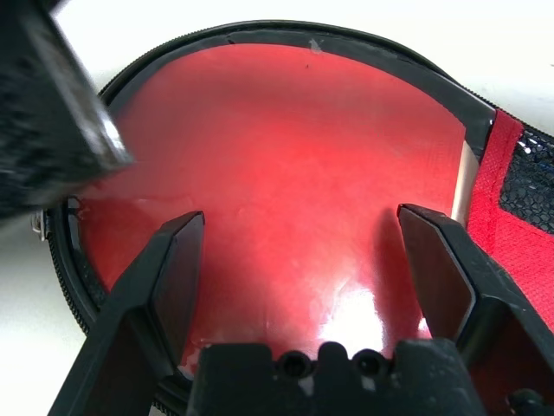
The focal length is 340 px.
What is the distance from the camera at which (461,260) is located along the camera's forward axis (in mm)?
84

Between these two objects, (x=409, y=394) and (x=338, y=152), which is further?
(x=338, y=152)

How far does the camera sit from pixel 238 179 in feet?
0.424

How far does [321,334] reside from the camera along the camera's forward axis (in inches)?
4.46

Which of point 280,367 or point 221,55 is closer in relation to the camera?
point 280,367

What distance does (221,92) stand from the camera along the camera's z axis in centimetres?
14.2

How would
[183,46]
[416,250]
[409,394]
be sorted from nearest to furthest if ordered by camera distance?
[409,394], [416,250], [183,46]

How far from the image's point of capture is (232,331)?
111 millimetres

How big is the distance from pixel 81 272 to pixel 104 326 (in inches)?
2.00

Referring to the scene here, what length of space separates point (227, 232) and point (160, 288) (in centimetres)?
4.2

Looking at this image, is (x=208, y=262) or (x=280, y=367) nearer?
(x=280, y=367)

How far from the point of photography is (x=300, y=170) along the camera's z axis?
13.4 centimetres

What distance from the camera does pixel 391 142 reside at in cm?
14.4

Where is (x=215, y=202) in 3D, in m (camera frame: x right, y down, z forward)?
(-0.022, -0.003, 0.125)

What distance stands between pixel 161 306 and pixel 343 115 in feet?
0.345

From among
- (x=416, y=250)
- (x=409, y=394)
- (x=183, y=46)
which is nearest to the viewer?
(x=409, y=394)

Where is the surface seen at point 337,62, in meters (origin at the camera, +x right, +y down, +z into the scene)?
(0.027, -0.067, 0.155)

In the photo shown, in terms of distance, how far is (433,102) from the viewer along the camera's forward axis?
155 mm

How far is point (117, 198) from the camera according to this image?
0.123 m

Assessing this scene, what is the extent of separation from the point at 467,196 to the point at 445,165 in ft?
0.051

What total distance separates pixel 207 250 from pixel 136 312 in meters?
0.045

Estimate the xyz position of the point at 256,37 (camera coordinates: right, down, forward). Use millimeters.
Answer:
(-9, -79, 156)
